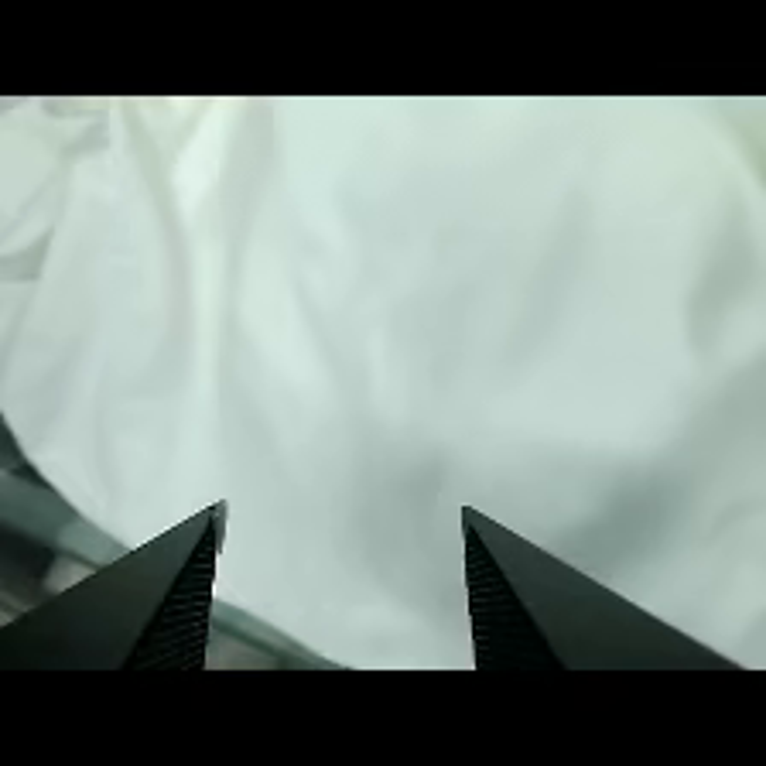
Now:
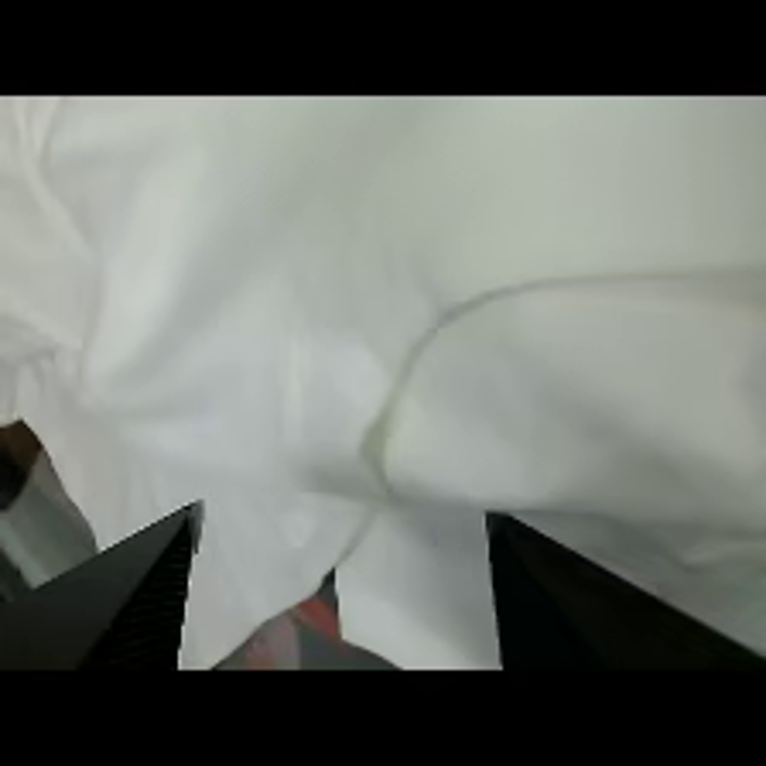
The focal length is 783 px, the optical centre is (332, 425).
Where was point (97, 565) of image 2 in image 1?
on the gripper
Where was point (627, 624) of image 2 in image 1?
on the gripper
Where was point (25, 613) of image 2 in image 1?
on the gripper
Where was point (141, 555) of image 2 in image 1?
on the gripper
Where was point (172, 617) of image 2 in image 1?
on the gripper
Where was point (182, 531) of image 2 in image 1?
on the gripper
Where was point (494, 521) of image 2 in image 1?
on the gripper
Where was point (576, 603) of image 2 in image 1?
on the gripper
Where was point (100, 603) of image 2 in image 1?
on the gripper
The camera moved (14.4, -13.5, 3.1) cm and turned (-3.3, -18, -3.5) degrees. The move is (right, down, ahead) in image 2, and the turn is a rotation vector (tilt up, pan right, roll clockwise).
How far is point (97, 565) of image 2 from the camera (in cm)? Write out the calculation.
Match in image 1: it moves with the camera, so can't triangulate
Estimated depth ≈ 15.8 cm
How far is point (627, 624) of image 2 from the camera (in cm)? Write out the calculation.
Match in image 1: it moves with the camera, so can't triangulate
Estimated depth ≈ 13.5 cm
